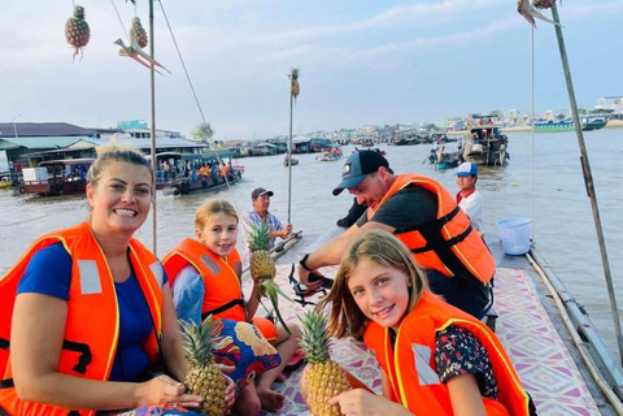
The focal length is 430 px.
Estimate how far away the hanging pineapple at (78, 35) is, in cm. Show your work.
Edges: (76, 4), (74, 59)
True size ~ 36.6 cm
Size in the image = sqrt((76 - 74)**2 + (59 - 4)**2) = 55 px
Distance = focal length * true size / size in the image = 430 * 36.6 / 55 = 286.1 cm
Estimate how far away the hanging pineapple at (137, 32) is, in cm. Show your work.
Edges: (132, 18), (146, 46)
True size ~ 24.7 cm
Size in the image = sqrt((146 - 132)**2 + (46 - 18)**2) = 31 px
Distance = focal length * true size / size in the image = 430 * 24.7 / 31 = 342.6 cm
